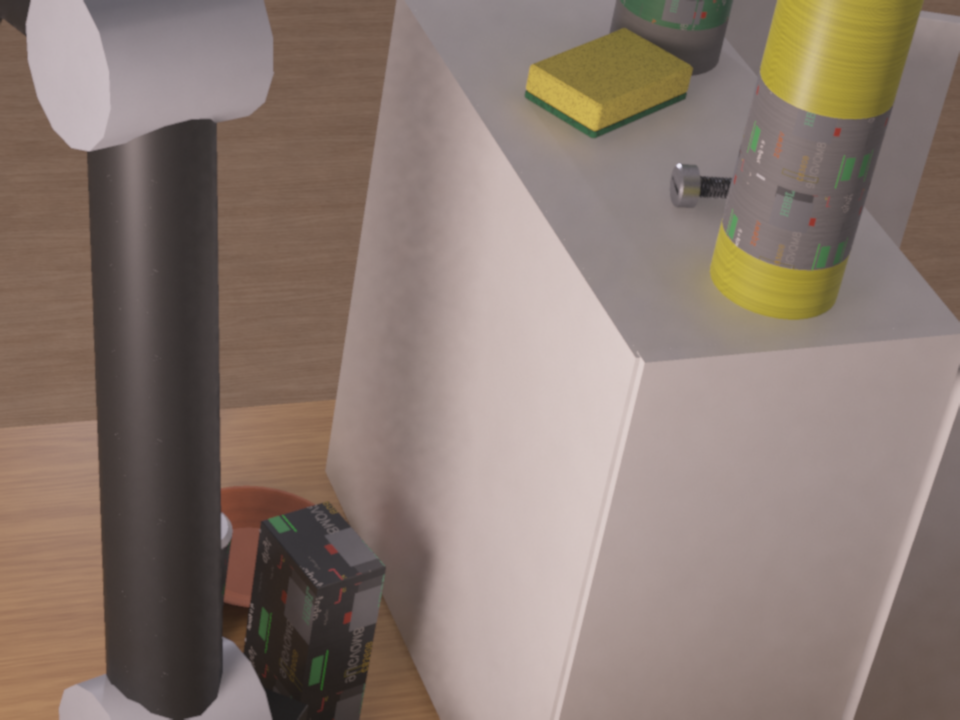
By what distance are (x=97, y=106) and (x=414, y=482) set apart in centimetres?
60.1

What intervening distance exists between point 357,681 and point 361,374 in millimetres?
289

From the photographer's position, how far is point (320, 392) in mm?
3582

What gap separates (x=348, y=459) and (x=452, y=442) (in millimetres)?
263

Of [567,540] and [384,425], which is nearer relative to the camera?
[567,540]

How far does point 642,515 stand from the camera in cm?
164.4

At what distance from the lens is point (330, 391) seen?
11.770 ft

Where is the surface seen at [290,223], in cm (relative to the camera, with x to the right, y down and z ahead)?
(-30.3, -21.9, 393.1)

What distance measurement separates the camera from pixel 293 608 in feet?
6.109

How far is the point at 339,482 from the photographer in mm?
2160

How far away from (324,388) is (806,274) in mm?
2037

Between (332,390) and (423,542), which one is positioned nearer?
(423,542)

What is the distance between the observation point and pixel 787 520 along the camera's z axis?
169.7cm

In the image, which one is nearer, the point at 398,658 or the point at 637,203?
the point at 637,203

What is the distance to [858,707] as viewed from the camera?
6.045 ft

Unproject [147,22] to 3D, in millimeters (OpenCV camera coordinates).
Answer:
(-196, -199, 1450)

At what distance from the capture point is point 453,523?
74.77 inches
